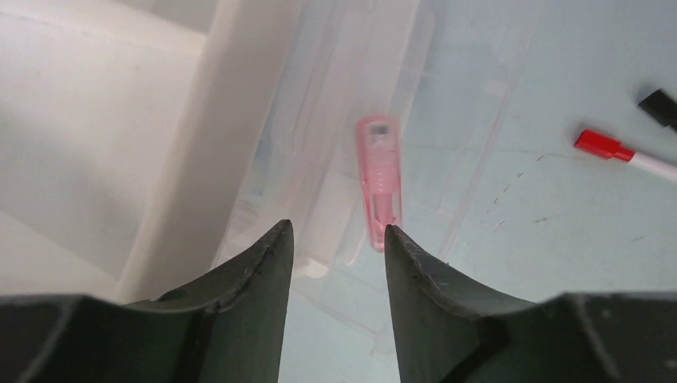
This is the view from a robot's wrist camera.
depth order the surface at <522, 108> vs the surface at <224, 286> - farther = The surface at <522, 108>.
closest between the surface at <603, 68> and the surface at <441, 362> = The surface at <441, 362>.
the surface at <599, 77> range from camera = 25.3 centimetres.
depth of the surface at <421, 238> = 29.1 centimetres.
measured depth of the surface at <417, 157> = 29.7 centimetres.
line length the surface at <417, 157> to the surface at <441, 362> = 24.4 centimetres.
